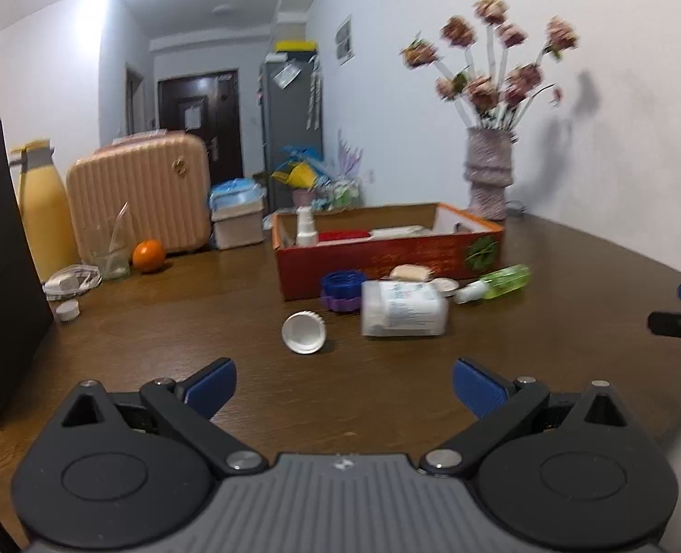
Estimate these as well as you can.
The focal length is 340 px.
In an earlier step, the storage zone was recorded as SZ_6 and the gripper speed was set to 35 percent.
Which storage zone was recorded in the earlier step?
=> Storage zone SZ_6.
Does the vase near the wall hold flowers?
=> Yes, the vase holds flowers.
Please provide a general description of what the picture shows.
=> The picture shows a robotic gripper with blue pads facing a brown table on which various household items are placed, in a room with white walls.
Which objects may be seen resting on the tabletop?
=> A pink suitcase, an orange fruit, a red cardboard box, a white bottle, a green bottle and several caps are among the objects on the tabletop.
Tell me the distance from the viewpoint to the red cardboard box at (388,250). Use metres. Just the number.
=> 0.438
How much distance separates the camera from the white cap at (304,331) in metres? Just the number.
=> 0.331
